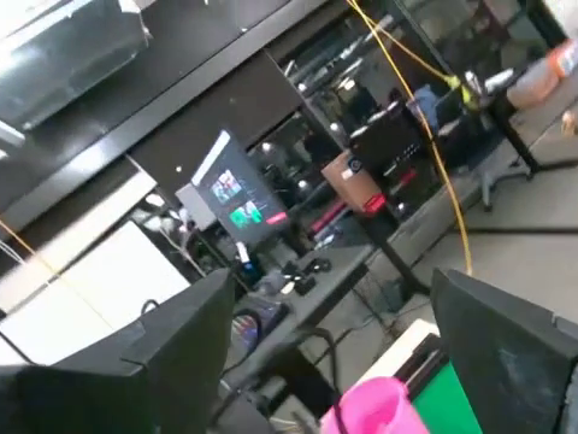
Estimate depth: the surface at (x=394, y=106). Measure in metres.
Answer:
2.322
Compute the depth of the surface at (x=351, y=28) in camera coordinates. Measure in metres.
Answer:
3.762
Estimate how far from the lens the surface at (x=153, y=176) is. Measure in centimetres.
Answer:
343.0
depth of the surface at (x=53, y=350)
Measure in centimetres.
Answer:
302.7
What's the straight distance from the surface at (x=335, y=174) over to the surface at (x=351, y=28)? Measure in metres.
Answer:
2.055
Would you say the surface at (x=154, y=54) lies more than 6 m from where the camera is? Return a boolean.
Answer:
false
